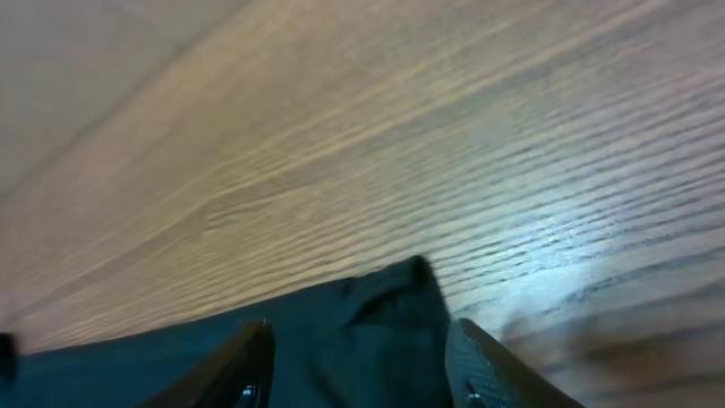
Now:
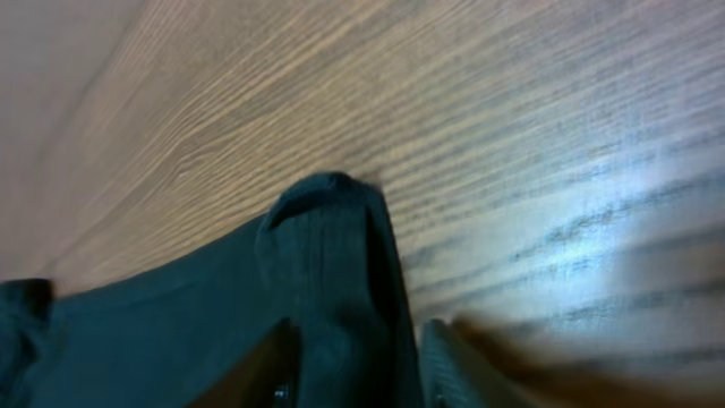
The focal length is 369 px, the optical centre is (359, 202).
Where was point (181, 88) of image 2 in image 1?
[209, 151]
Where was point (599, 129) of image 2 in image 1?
[599, 224]
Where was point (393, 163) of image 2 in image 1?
[438, 237]
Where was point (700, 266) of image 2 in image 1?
[672, 320]
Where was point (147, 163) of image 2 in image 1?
[164, 217]
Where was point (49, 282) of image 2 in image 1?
[11, 337]
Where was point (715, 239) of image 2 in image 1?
[679, 302]
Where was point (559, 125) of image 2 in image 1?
[570, 218]
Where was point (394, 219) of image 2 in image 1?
[441, 281]
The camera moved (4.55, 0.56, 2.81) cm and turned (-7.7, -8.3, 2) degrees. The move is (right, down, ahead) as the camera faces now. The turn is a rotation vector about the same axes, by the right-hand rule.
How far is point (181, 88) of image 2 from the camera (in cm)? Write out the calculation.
In image 1: (209, 151)
Lens distortion: small
Corrected for the turn = (209, 151) rotated by (7.7, 8.3, -2) degrees = (263, 107)
Parallax in x = 263 - 181 = 82 px
Pixels from centre = 263 - 359 = -96 px
Depth = (focal length × move right - pixels from centre × move ahead) / parallax = (369 × 4.55 - (-96) × 2.81) / 82 = (1678.95 - (-269.76)) / 82 = 1948.71 / 82 = 23.8 cm
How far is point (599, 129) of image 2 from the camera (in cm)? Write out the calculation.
In image 1: (599, 224)
Lens distortion: small
Corrected for the turn = (599, 224) rotated by (7.7, 8.3, -2) degrees = (684, 163)
Parallax in x = 684 - 599 = 85 px
Pixels from centre = 684 - 359 = 325 px
Depth = (focal length × move right - pixels from centre × move ahead) / parallax = (369 × 4.55 - 325 × 2.81) / 85 = (1678.95 - 913.25) / 85 = 765.7 / 85 = 9.0 cm
